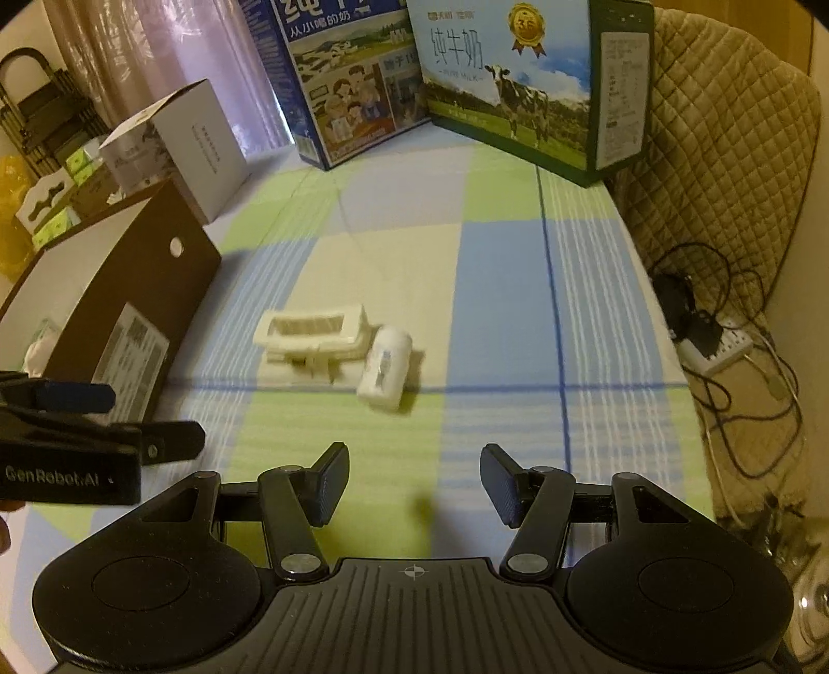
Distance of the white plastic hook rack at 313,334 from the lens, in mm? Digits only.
273
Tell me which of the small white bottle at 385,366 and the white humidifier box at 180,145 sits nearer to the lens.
small white bottle
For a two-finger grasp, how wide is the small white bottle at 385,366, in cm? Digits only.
2.7
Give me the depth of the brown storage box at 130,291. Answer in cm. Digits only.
26.1
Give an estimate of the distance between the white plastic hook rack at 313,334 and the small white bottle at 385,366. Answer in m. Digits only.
0.069
